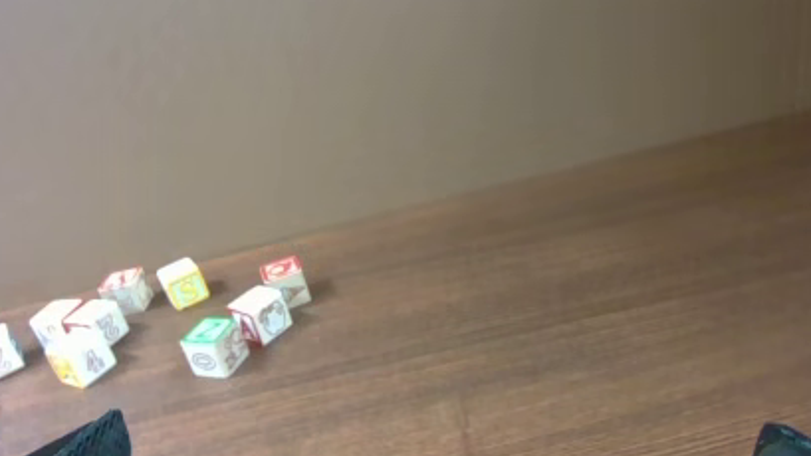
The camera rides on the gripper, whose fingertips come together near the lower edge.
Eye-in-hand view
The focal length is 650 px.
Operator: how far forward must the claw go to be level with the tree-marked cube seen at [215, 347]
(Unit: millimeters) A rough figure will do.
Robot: The along-axis distance from the fingertips to the tree-marked cube seen at [215, 347] works out to 282 mm.
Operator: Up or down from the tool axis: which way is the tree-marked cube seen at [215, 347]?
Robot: In gripper coordinates, pointing straight at the tree-marked cube seen at [215, 347] requires the gripper to move down.
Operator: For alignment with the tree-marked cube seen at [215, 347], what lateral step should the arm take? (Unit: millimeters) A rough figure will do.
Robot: Measured left/right from the fingertips, the tree-marked cube seen at [215, 347] sits 152 mm to the left.
